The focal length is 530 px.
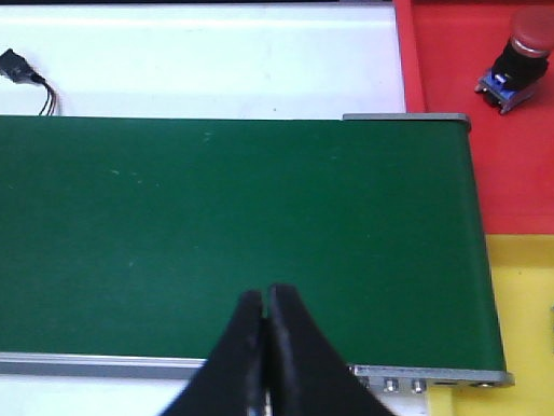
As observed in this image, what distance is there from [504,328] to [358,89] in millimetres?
204

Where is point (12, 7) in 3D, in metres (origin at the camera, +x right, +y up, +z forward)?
(-0.240, 0.183, 0.473)

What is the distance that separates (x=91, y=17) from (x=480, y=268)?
0.385 metres

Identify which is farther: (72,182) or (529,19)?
(529,19)

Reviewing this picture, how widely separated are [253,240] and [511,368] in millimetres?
173

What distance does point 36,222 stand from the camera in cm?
31.1

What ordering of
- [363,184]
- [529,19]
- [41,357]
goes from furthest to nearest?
[529,19] > [363,184] > [41,357]

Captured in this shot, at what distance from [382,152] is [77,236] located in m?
0.187

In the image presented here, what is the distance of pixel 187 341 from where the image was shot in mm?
276

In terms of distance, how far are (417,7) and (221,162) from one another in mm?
253

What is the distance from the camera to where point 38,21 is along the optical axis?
0.464m

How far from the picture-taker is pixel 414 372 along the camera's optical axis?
0.866ft

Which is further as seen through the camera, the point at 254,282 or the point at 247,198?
the point at 247,198

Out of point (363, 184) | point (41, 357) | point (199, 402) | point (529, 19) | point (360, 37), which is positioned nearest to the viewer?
point (199, 402)

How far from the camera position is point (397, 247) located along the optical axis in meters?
0.294

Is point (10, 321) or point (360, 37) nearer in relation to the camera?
point (10, 321)

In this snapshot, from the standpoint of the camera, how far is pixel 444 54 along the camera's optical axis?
433 millimetres

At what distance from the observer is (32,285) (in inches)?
11.58

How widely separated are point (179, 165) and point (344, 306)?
0.130 m

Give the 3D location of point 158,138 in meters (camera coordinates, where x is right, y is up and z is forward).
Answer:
(-0.074, 0.044, 0.330)

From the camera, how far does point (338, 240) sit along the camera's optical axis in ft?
0.975

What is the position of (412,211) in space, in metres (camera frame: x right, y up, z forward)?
(0.077, -0.002, 0.303)

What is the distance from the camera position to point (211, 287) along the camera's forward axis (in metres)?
0.288
